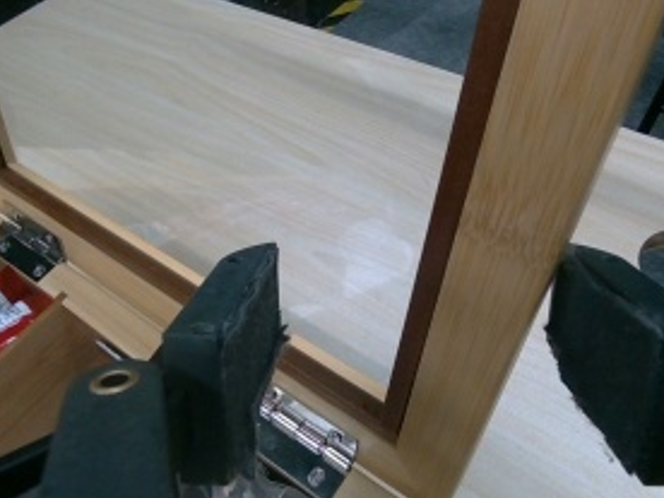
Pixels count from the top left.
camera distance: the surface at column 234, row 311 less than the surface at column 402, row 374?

yes

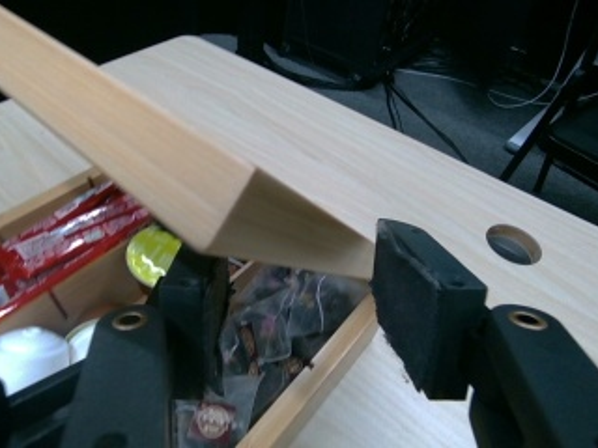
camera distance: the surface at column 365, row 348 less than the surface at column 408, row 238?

no

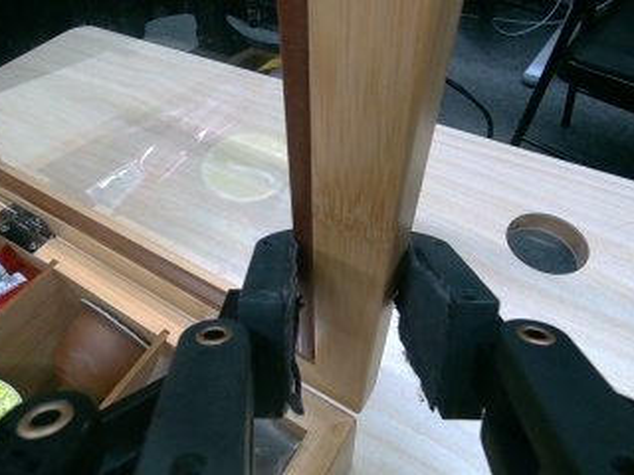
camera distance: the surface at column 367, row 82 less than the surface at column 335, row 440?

yes

